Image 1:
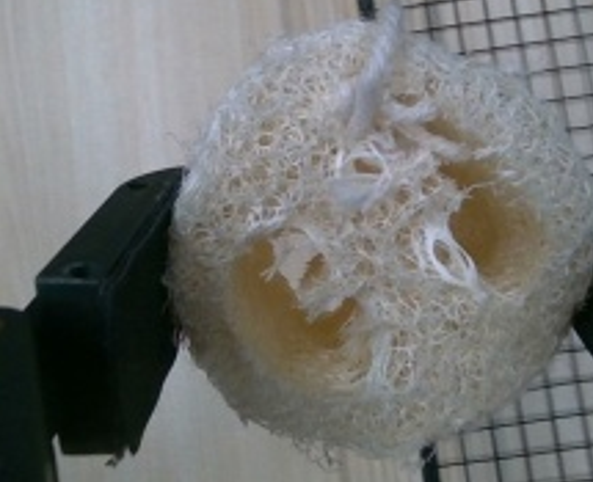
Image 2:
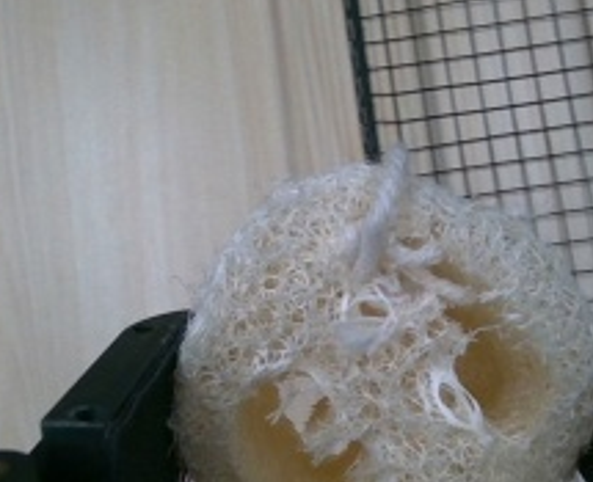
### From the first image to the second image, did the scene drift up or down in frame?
down

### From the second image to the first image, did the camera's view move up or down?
down

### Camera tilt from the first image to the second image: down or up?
up

